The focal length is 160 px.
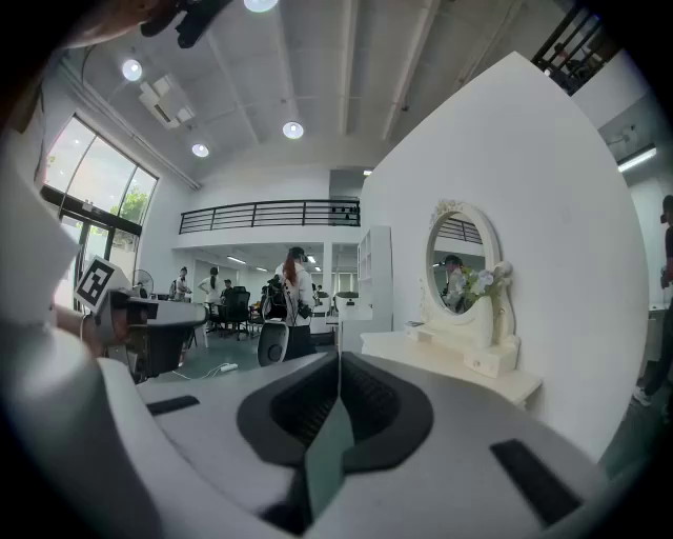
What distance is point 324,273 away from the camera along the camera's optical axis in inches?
157.57

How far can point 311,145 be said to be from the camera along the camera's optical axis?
3.896 m

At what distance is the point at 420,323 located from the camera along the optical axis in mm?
947

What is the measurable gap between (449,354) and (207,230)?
6.160 meters

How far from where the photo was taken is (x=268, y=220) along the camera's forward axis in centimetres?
415.8

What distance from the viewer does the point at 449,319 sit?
0.745m

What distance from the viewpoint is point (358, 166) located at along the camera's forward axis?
4055mm

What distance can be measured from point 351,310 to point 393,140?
4867 millimetres

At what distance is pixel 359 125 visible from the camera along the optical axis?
344.1cm

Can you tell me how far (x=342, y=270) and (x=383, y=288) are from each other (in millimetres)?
2894

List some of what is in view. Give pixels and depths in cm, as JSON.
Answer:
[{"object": "tabletop", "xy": [451, 363], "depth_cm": 55.1}]

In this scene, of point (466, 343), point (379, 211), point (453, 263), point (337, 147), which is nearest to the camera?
point (466, 343)

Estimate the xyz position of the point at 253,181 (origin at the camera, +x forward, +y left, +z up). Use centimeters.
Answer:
(428.3, 267.4, 287.4)

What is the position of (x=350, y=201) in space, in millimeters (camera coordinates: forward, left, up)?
(4135, -343, 1940)

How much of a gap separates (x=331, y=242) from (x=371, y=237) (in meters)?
2.323

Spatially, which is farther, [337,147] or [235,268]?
[235,268]

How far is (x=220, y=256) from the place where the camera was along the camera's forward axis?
5253 millimetres
